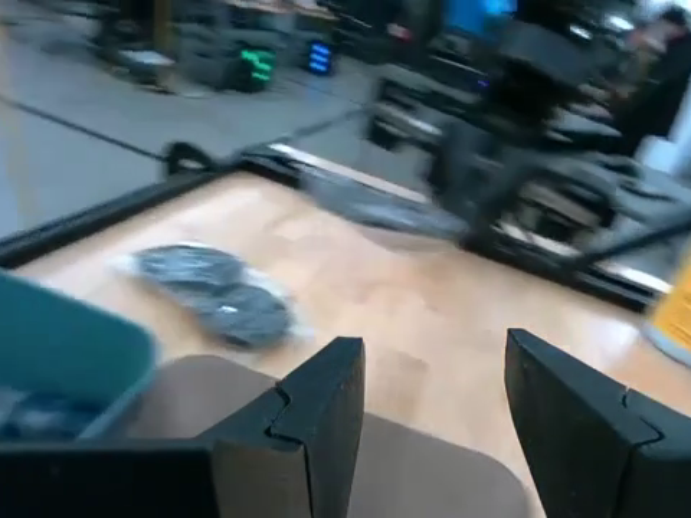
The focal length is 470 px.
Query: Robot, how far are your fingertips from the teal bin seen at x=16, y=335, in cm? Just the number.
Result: 27.9
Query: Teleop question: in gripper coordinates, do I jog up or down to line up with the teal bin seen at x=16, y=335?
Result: down
